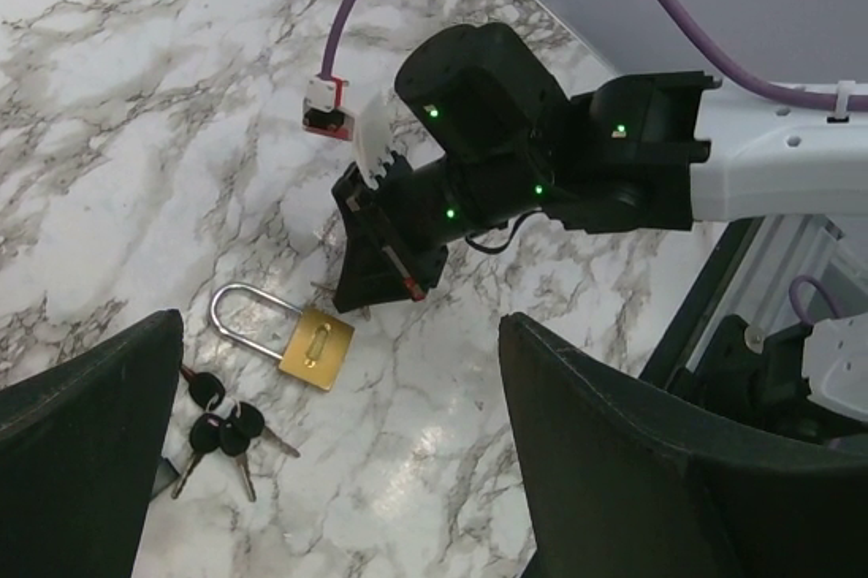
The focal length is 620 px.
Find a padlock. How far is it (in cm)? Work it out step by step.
Pixel: (314, 357)
Endpoints: (211, 300), (342, 359)
Size in the image = sqrt((342 - 211)^2 + (359 - 300)^2) = 144 px
Physical size ≈ 11.5 cm
Distance = focal length * physical size / size in the image = 620 * 11.5 / 144 = 49.5 cm
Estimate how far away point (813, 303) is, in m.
0.69
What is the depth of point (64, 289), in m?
0.47
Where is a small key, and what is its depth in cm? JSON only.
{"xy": [205, 436], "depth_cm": 44.8}
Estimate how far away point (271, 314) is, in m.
0.51
